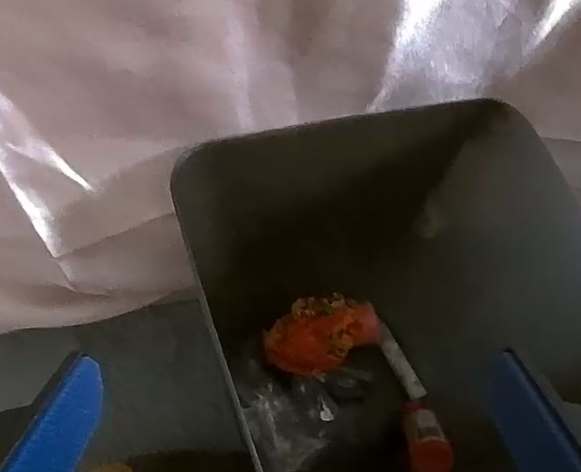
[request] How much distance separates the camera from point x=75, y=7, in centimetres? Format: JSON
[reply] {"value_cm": 14.3}
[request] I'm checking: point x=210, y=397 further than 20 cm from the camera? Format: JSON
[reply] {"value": true}
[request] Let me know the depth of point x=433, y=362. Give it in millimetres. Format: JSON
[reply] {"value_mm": 386}
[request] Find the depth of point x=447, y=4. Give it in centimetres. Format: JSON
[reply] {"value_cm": 17.7}
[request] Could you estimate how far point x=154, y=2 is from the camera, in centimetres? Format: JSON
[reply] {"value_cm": 15.0}
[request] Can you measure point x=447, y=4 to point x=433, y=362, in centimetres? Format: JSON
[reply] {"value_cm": 28.2}
